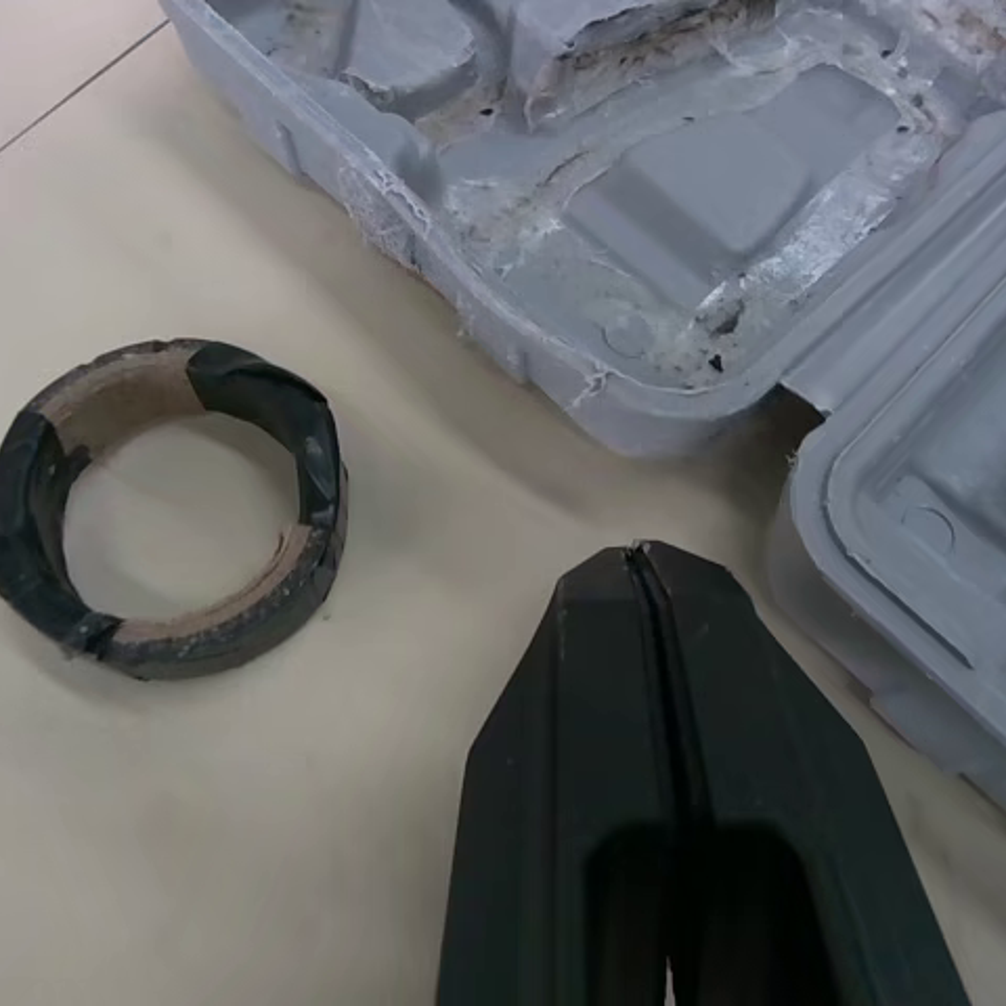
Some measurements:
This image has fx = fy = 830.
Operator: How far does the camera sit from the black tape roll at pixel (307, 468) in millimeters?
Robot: 109
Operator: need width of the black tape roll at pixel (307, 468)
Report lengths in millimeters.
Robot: 46
